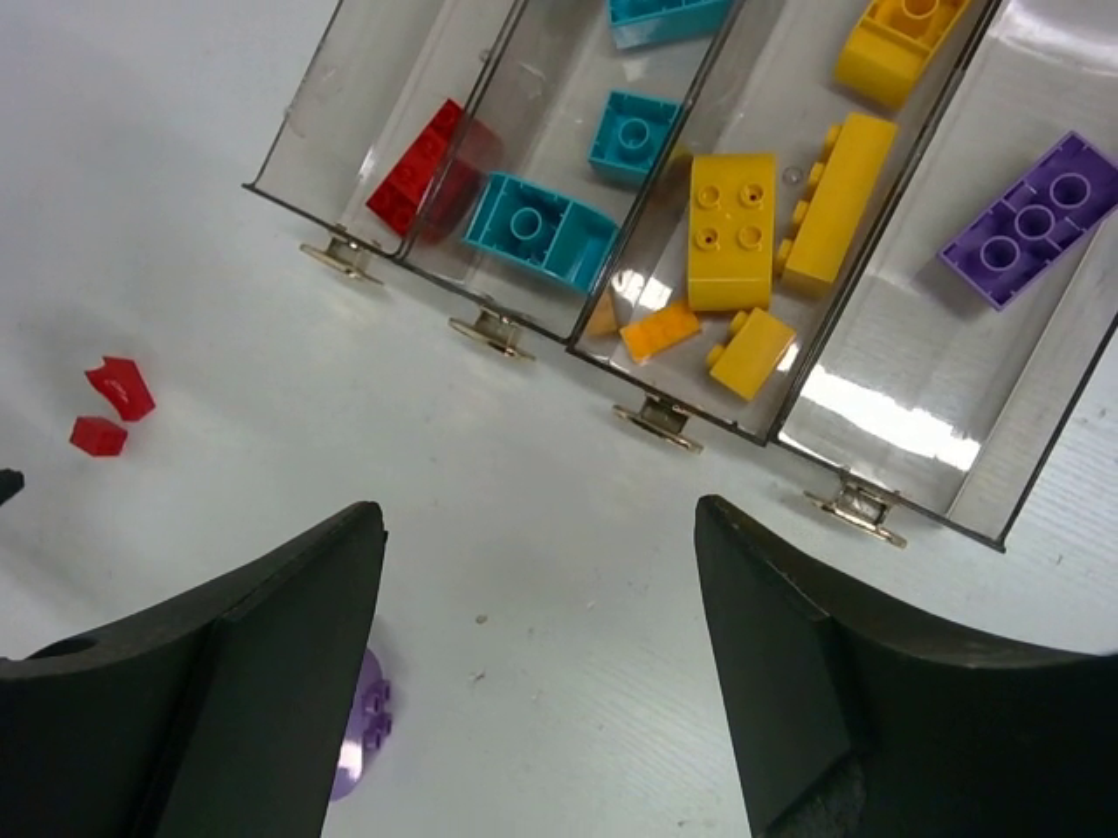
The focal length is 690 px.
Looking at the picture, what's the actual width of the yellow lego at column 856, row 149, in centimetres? Roughly 2.1 centimetres
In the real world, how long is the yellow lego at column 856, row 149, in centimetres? Roughly 6.8 centimetres
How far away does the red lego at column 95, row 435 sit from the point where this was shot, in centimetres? Roughly 36.7 centimetres
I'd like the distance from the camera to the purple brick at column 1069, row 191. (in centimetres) Roughly 25.1 centimetres
